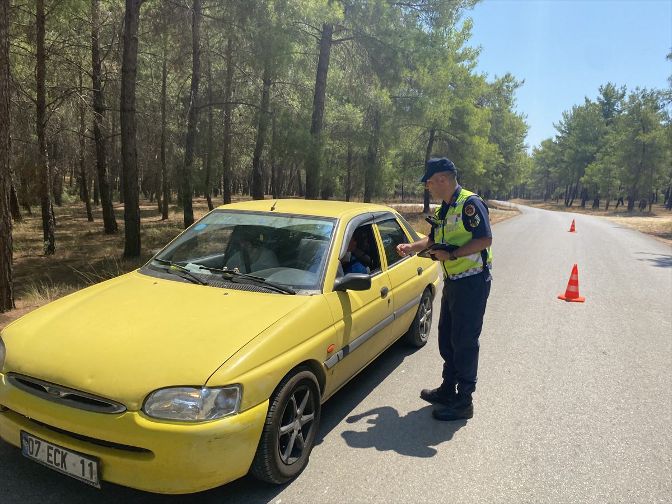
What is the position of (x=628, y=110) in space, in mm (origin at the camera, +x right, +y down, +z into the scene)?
(32772, -15868, 50312)

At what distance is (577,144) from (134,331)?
71816mm

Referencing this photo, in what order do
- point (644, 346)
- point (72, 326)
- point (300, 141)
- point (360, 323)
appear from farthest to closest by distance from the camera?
1. point (300, 141)
2. point (644, 346)
3. point (360, 323)
4. point (72, 326)

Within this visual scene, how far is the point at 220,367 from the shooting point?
7.66 ft

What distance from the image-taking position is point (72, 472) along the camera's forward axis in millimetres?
2295

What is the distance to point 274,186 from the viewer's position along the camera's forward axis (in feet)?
145

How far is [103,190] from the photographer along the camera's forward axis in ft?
58.6

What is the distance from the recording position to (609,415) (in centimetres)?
381

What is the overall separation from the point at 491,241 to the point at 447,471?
1678 millimetres

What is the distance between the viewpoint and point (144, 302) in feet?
9.87

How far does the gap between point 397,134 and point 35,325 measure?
17293 mm

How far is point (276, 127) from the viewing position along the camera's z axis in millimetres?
14297

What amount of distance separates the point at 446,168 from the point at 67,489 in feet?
10.9

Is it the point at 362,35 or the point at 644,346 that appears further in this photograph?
the point at 362,35

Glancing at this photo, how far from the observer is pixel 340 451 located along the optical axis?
123 inches

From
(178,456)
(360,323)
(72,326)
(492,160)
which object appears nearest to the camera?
(178,456)

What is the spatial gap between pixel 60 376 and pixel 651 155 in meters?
57.4

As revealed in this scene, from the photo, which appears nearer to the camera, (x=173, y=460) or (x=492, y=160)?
(x=173, y=460)

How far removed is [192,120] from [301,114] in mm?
4028

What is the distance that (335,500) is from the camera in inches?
103

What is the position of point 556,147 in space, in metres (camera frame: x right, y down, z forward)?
(34.65, -16.42, 70.50)

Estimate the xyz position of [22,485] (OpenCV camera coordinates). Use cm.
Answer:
(-181, 135, 259)

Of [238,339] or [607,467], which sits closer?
[238,339]
